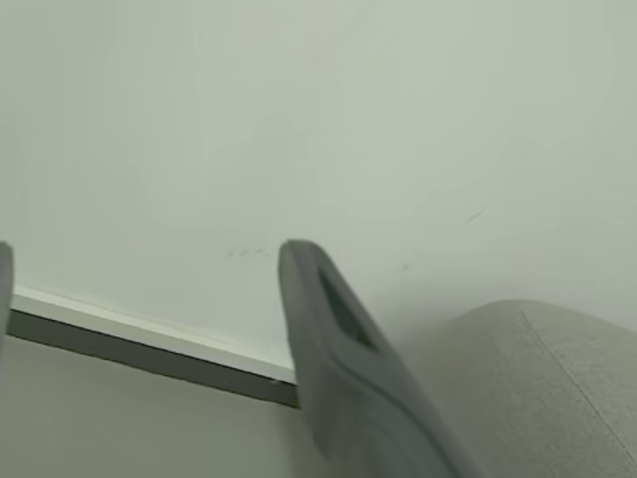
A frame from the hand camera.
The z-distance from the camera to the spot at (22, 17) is 0.504 m.
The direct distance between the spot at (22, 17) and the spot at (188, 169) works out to 0.217 m.
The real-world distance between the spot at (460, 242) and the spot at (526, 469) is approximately 0.273 m.
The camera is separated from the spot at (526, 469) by 0.638 m.
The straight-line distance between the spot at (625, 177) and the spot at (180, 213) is 0.501 m.
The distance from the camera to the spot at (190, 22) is 0.561 m.
